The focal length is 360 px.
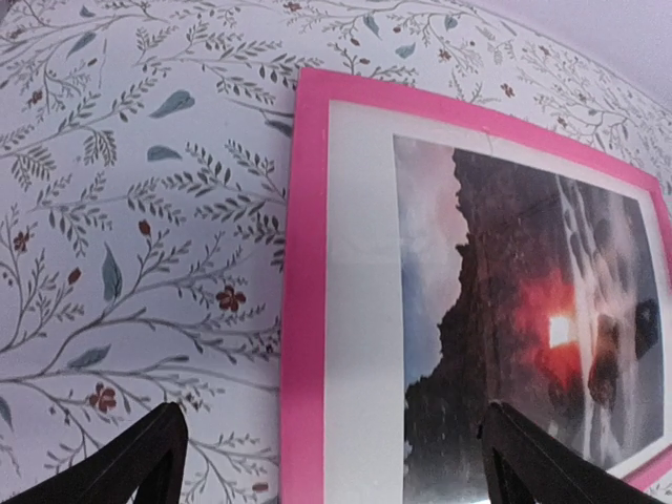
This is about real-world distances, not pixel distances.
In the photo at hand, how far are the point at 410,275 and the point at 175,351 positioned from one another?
13.9 cm

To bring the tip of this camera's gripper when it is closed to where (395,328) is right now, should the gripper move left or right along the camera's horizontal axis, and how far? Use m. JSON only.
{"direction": "right", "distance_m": 0.035}

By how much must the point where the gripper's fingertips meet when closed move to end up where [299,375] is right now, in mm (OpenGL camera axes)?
(-18, -15, -84)

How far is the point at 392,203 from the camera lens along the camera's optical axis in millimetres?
222

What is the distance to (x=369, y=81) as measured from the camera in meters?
0.249

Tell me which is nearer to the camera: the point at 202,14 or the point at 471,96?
the point at 202,14

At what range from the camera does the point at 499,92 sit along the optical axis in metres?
0.289

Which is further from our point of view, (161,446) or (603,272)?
(603,272)

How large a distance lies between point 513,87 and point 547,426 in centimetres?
30.0

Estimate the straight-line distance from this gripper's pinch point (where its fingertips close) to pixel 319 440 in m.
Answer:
0.091

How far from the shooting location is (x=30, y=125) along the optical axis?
179 mm

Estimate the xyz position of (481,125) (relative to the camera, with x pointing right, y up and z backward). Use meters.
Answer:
(0.121, 0.099, -0.263)

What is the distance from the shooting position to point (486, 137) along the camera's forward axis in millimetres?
260

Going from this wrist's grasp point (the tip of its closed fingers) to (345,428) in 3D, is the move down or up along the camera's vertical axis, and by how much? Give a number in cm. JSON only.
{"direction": "down", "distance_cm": 4.6}

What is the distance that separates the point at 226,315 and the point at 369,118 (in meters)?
0.161

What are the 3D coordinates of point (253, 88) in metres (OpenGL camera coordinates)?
(-0.054, 0.108, -0.225)

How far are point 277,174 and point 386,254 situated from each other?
8.1 centimetres

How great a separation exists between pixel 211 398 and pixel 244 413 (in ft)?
0.060

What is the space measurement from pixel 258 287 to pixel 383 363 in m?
0.081

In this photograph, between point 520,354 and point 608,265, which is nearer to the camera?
point 520,354

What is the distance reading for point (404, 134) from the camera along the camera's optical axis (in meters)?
0.241

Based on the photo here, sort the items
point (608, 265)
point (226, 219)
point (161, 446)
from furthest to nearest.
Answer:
point (608, 265)
point (226, 219)
point (161, 446)

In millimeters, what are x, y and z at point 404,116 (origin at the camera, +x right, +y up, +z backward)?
(52, 96, -246)

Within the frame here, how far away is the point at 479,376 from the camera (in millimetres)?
196

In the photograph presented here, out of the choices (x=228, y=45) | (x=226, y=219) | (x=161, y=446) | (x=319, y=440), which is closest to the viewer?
(x=161, y=446)

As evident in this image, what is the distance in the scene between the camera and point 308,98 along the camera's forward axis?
0.756ft

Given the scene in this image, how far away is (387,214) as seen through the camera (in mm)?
219
